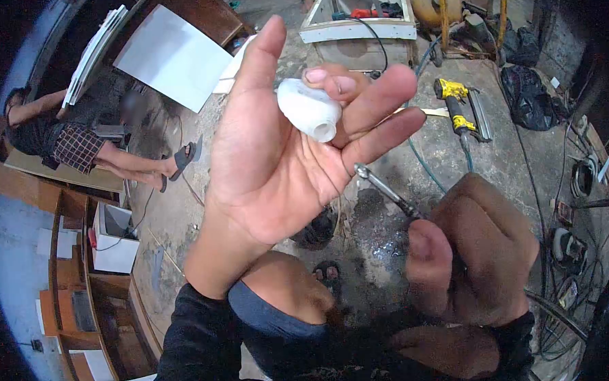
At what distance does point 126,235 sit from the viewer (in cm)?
135.4

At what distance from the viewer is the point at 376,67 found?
63.5 centimetres

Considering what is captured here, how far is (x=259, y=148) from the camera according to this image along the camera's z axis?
103 mm

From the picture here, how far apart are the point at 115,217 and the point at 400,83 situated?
2.458m

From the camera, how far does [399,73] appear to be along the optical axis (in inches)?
24.97

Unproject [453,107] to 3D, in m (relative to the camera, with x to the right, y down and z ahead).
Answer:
(0.484, -0.278, 0.518)

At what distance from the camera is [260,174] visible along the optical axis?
0.108 m

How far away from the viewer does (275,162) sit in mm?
118

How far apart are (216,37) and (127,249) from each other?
1645 mm

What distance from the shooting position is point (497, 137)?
443mm

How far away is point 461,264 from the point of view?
103 millimetres

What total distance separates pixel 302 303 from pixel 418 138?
58.4cm

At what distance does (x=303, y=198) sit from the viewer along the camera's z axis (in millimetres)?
123

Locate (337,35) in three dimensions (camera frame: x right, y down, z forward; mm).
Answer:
(103, -505, 540)

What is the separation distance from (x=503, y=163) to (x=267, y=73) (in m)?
0.710

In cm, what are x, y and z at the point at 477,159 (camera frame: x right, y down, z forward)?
(52.3, -9.8, 47.0)
